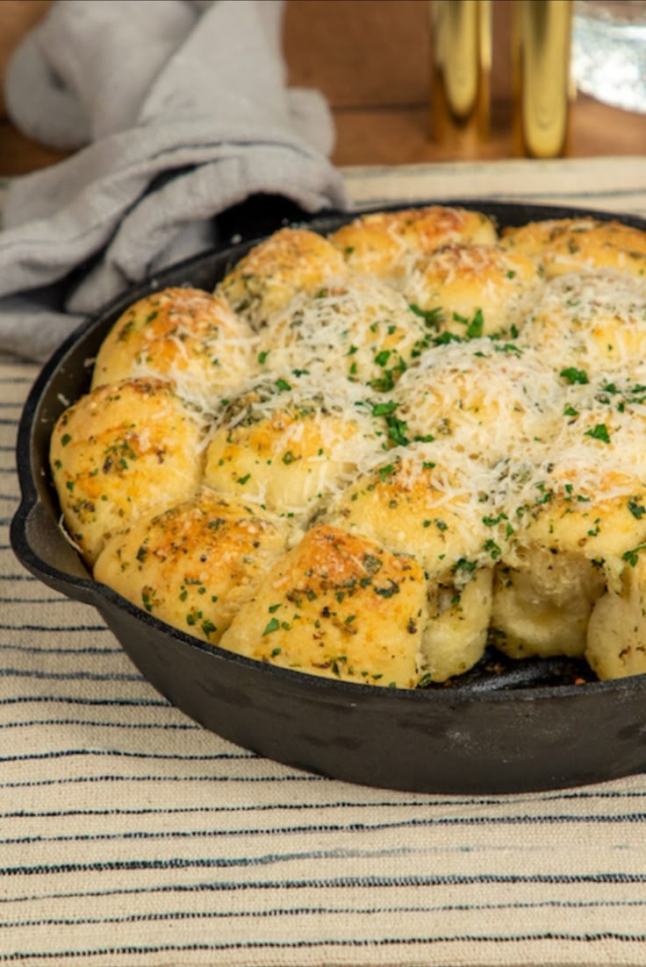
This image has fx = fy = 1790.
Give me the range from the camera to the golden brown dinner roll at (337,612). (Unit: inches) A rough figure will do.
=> 22 inches
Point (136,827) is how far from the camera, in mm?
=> 584 millimetres
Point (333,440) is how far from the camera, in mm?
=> 619 millimetres
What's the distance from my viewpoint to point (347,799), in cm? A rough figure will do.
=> 59 centimetres
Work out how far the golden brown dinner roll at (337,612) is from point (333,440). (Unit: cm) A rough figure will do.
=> 8 centimetres
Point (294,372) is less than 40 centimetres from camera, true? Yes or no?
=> no
